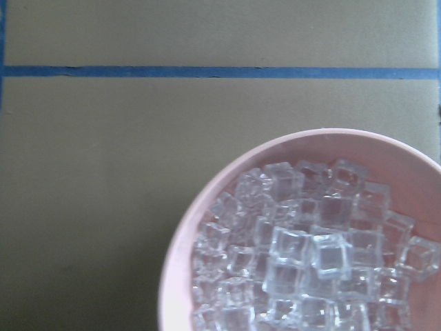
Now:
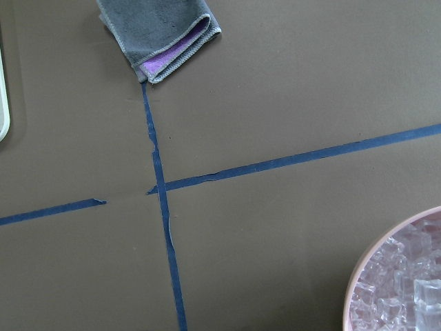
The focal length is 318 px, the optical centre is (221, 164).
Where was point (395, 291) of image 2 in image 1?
[253, 240]
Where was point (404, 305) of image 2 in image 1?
[257, 255]
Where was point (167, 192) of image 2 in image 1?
[4, 78]
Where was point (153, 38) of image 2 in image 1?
out of view
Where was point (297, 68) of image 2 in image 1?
out of view
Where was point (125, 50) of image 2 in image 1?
out of view
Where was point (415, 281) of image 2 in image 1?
[276, 228]
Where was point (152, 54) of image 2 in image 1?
out of view
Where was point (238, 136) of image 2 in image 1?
[117, 27]
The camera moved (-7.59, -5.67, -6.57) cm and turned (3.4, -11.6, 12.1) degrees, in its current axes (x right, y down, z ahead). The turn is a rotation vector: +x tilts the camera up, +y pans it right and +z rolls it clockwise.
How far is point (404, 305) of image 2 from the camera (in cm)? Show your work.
Match in image 1: (257, 255)
Lens distortion: small
Corrected for the turn = (257, 255) rotated by (-3.4, 11.6, -12.1) degrees = (348, 264)
Parallax in x = 348 - 404 = -56 px
Pixels from centre = 348 - 221 = 127 px
Depth = (focal length × move right - pixels from centre × move ahead) / parallax = (318 × (-7.59) - 127 × (-6.57)) / (-56) = (-2413.62 - (-834.39)) / (-56) = -1579.23 / (-56) = 28.2 cm
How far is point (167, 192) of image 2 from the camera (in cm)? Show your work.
Match in image 1: (4, 78)
Lens distortion: small
Corrected for the turn = (4, 78) rotated by (-3.4, 11.6, -12.1) degrees = (80, 141)
Parallax in x = 80 - 167 = -87 px
Pixels from centre = 80 - 221 = -141 px
Depth = (focal length × move right - pixels from centre × move ahead) / parallax = (318 × (-7.59) - (-141) × (-6.57)) / (-87) = (-2413.62 - 926.37) / (-87) = -3339.99 / (-87) = 38.4 cm
